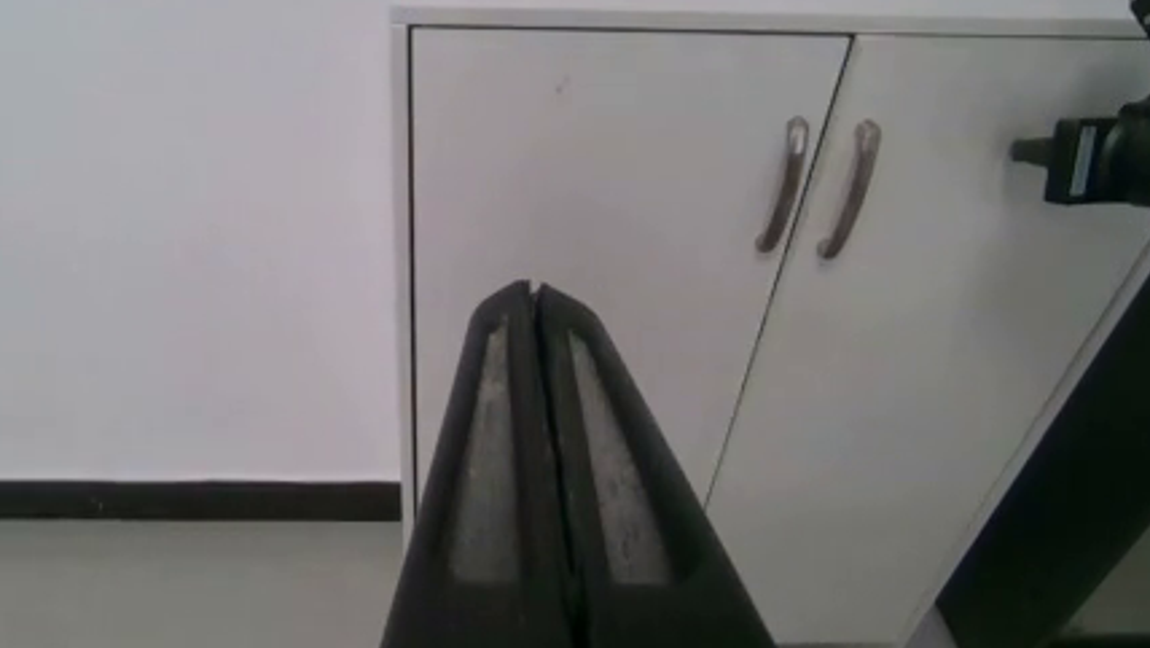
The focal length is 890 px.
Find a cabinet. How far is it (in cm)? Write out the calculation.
Position in the image: (627, 262)
Edges: (400, 287), (1120, 305)
Apparent size = √((1120 − 400)² + (305 − 287)²) = 720 px
Real size ≈ 44.7 cm
Distance from the camera = focal length × real size ÷ apparent size = 890 × 44.7 ÷ 720 = 55.3 cm
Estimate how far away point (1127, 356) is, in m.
0.689
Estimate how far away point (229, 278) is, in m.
0.805
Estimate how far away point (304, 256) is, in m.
0.791
